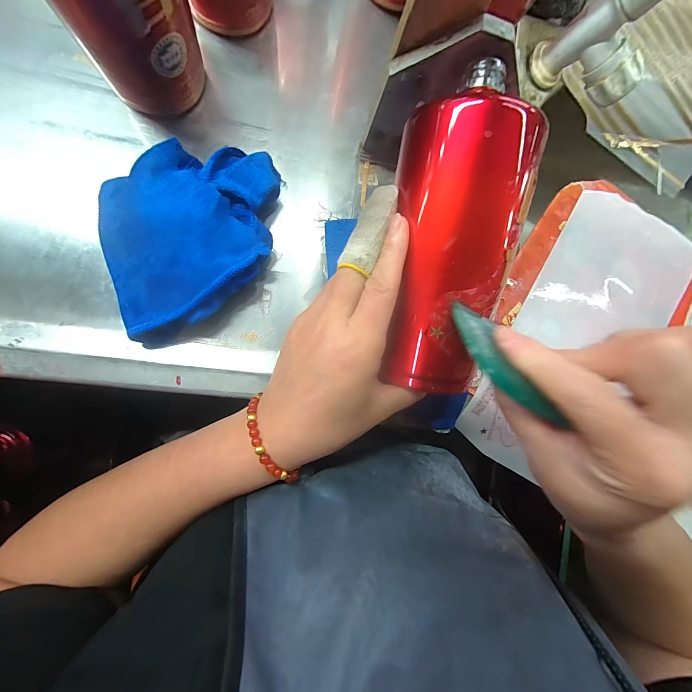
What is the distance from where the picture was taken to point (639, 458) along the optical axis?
119 mm

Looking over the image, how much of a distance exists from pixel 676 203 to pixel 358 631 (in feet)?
2.099

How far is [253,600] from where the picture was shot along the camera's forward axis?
14.6 centimetres

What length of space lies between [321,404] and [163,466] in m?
0.123

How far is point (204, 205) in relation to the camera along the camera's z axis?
0.688ft

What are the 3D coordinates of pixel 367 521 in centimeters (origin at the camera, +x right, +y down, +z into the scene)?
(1.3, 10.4, 18.2)

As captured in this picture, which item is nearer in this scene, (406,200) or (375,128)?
(406,200)

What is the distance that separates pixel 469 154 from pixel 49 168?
298 mm

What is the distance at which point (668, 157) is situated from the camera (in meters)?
0.389

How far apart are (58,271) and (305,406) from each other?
8.97 inches

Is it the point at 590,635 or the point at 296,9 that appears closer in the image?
the point at 590,635

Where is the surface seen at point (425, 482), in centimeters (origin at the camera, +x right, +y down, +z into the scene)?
(6.0, 10.3, 23.1)

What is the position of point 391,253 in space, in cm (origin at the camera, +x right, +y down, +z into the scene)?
(2.7, -5.4, 17.8)

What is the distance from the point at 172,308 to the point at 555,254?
359 millimetres

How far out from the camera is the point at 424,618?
15.1 cm

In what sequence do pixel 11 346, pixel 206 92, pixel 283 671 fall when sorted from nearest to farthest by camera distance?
pixel 283 671, pixel 11 346, pixel 206 92

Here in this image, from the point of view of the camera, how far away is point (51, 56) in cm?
23.5

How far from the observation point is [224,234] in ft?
0.724

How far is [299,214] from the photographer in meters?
0.281

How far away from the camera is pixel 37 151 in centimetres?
22.9

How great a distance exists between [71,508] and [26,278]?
0.571ft

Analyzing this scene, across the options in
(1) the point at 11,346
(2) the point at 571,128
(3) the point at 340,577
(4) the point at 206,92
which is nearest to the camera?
(3) the point at 340,577

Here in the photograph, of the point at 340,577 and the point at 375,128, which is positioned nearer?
the point at 340,577
